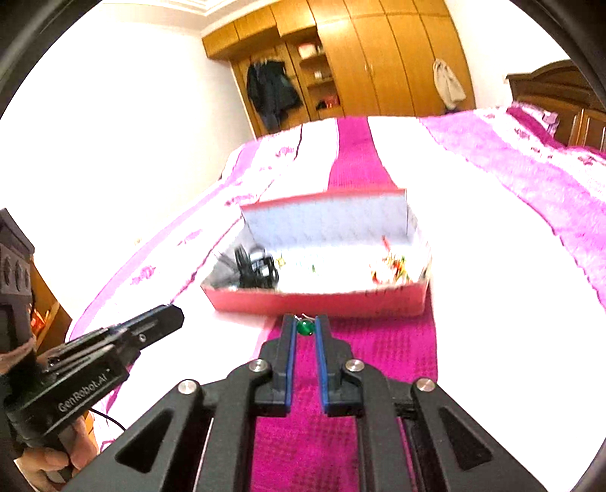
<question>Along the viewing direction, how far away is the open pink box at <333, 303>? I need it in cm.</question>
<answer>It's 22.6 cm away.</answer>
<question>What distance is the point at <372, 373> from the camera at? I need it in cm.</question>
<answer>I'd estimate 7.2 cm.</answer>
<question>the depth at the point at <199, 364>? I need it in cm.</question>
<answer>It's about 23.2 cm away.</answer>
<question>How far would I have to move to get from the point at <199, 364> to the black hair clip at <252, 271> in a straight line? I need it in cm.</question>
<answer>Looks like 13.6 cm.</answer>
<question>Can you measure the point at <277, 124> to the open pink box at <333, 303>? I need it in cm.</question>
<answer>It's about 319.1 cm.</answer>
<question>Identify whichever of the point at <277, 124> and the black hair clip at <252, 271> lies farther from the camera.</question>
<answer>the point at <277, 124></answer>
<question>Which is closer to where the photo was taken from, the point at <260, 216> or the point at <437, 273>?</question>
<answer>The point at <437, 273> is nearer.</answer>
